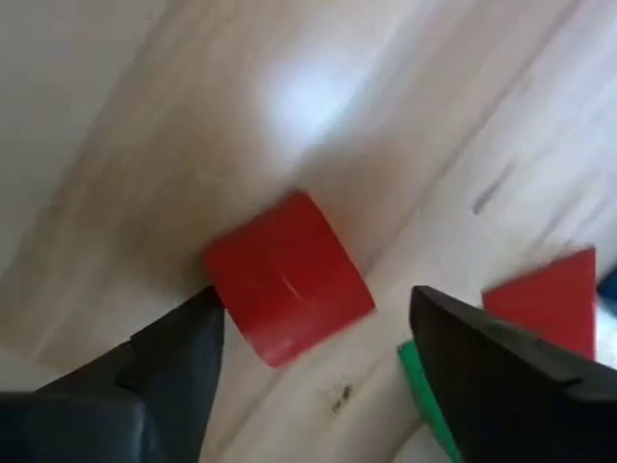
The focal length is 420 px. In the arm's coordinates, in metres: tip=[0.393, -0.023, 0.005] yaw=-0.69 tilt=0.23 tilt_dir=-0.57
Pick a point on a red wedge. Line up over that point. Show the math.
Red wedge: pixel (543, 311)
Where the gripper would land: (322, 304)
Offset right in the picture ~ 0.067 m
Offset up in the picture ~ -0.009 m
Picture right, in the arm's axes = (cos(yaw), sin(yaw)) = (cos(-0.69), sin(-0.69)) = (0.771, -0.637)
Picture up, in the arm's axes = (-sin(yaw), cos(yaw)) = (0.637, 0.771)
Move = offset right * picture right + offset up * picture up = 0.067 * (0.771, -0.637) + (-0.009) * (0.637, 0.771) = (0.046, -0.050) m
Goal = tip + move = (0.393, -0.023) + (0.046, -0.050) = (0.439, -0.073) m
Distance to move = sqrt(0.046**2 + (-0.050)**2) = 0.068 m
Lined up to begin with (within 0.02 m)? 0.068 >= 0.02, so no
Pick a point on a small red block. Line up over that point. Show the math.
Small red block: pixel (288, 279)
Where the gripper would land: (322, 304)
Offset right in the picture ~ -0.012 m
Offset up in the picture ~ 0.012 m
Picture right, in the arm's axes = (cos(yaw), sin(yaw)) = (cos(-0.69), sin(-0.69)) = (0.771, -0.637)
Picture up, in the arm's axes = (-sin(yaw), cos(yaw)) = (0.637, 0.771)
Move = offset right * picture right + offset up * picture up = -0.012 * (0.771, -0.637) + 0.012 * (0.637, 0.771) = (-0.002, 0.017) m
Goal = tip + move = (0.393, -0.023) + (-0.002, 0.017) = (0.391, -0.006) m
Distance to move = sqrt((-0.002)**2 + 0.017**2) = 0.017 m
Lined up to begin with (within 0.02 m)? 0.017 < 0.02, so yes
